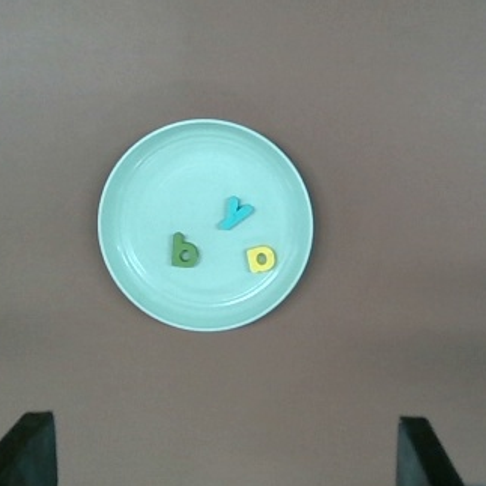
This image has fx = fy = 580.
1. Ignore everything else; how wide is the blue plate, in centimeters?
Approx. 19.8 centimetres
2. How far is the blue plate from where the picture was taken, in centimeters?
Approx. 55.4 centimetres
